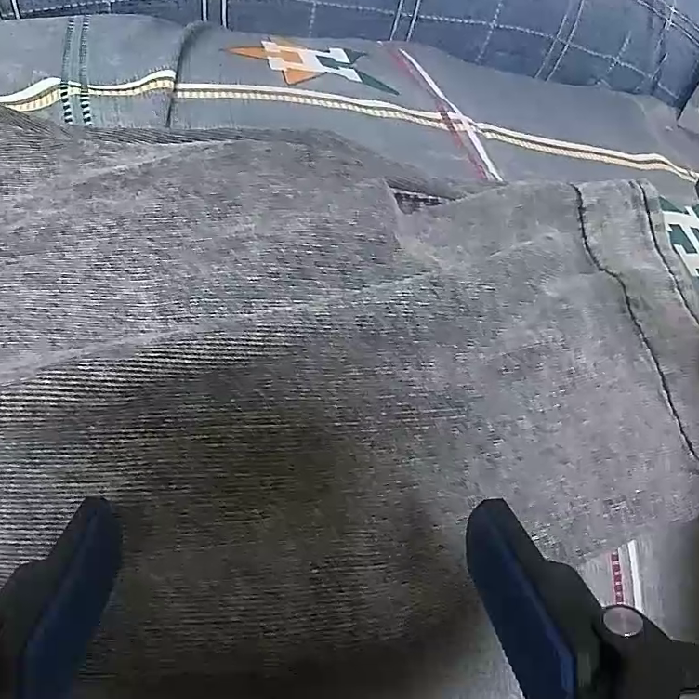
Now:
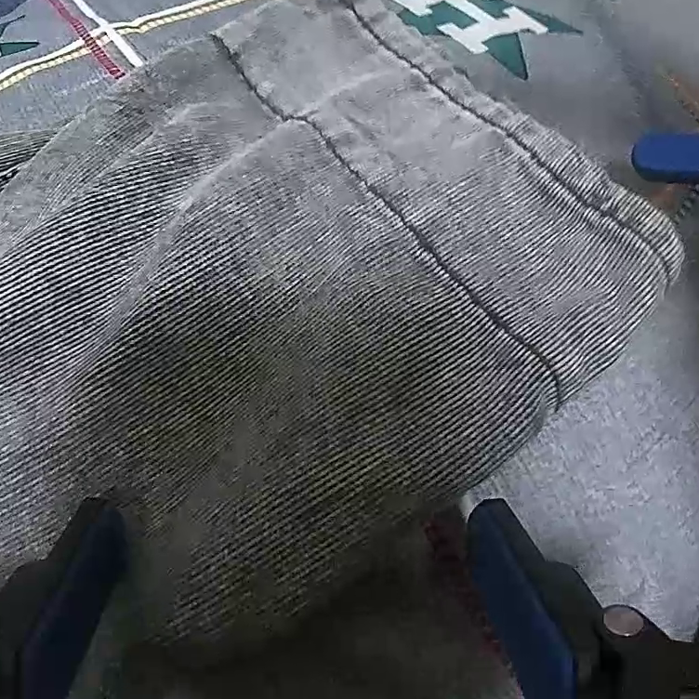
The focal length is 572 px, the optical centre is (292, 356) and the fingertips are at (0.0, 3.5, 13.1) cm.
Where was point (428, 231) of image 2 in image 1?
[667, 380]
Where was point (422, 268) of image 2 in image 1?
[661, 399]
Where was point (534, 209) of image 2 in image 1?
out of view
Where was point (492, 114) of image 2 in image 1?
out of view
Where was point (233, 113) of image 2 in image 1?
[572, 248]
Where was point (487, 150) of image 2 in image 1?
out of view
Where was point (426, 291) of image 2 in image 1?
[661, 413]
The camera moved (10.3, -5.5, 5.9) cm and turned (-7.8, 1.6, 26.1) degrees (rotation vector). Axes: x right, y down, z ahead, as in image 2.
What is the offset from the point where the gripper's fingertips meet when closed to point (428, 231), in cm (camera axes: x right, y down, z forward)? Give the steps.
In image 1: (667, 380)
Lens distortion: too large to triangulate
Depth: about 15.0 cm
Right of the camera: about 3.7 cm
Down from the camera: about -3.4 cm
From the fingertips = (right, down, depth) - fingertips = (3.7, -3.4, 15.0) - (0.0, 3.5, 13.1) = (3.7, -6.9, 1.9) cm
If I closed now, would that point be between the fingertips? no
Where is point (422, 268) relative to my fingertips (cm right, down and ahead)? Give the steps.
In image 1: (661, 399)
Lens distortion: too large to triangulate
Depth: about 14.6 cm
Right of the camera = (x - centre x) * depth / focal length = (422 - 292) * 14.6 / 572 = 3.3 cm
Down from the camera = (y - centre y) * depth / focal length = (268 - 356) * 14.6 / 572 = -2.2 cm
From the fingertips = (right, down, depth) - fingertips = (3.3, -2.2, 14.6) - (0.0, 3.5, 13.1) = (3.3, -5.7, 1.5) cm
If I closed now, would that point be between the fingertips? no
